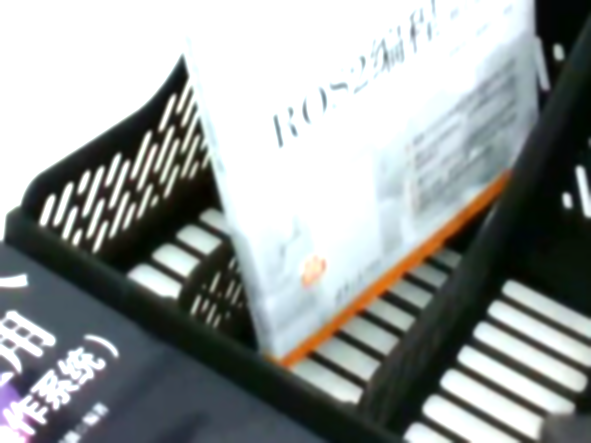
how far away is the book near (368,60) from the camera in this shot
Roughly 440mm
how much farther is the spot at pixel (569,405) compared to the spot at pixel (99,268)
Roughly 139mm
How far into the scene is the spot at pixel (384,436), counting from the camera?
Roughly 377mm
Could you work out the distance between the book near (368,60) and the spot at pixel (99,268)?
Roughly 138mm
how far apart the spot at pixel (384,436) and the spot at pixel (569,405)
Roughly 203mm
